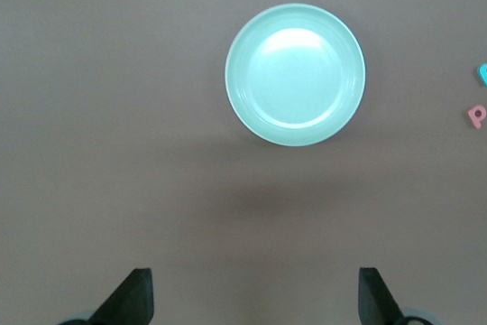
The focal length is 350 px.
**Question:** right shift needed to reach the green plate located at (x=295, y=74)? True or false?
**Answer:** true

**Question:** What is the forward (approach-axis) distance from the jaw tips to the green plate? In inches, please. Roughly is fine. Just the number.
**Answer:** 14

**Question:** Based on the wrist camera, what up or down move of the end effector aligns it with the green plate? In inches, please. Roughly is fine. Just the number. Count down as positive.
**Answer:** -5

